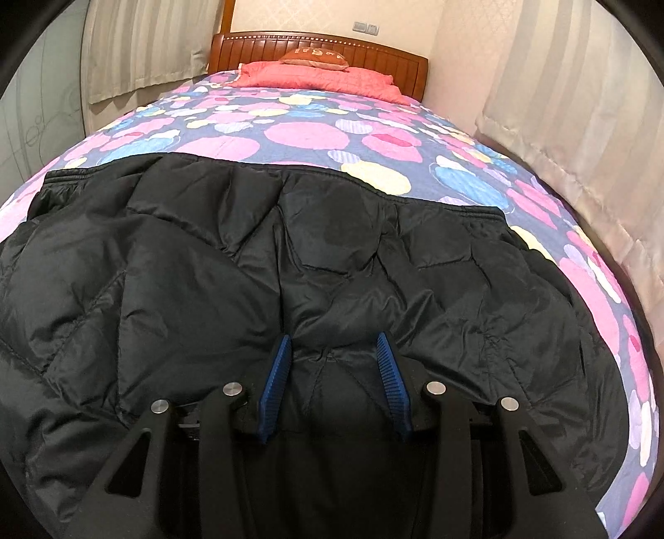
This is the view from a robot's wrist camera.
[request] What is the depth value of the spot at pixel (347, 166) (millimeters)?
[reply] Approx. 322 millimeters.
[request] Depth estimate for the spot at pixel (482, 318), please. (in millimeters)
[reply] Approx. 127 millimeters.
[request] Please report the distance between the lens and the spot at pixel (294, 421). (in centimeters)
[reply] Approx. 9.1 centimeters.
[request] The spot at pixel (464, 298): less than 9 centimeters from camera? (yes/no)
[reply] No.
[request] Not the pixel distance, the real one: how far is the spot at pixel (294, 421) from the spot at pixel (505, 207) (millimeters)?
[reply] Approx. 422 millimeters.
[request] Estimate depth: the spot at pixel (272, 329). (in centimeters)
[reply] Approx. 11.9 centimeters.
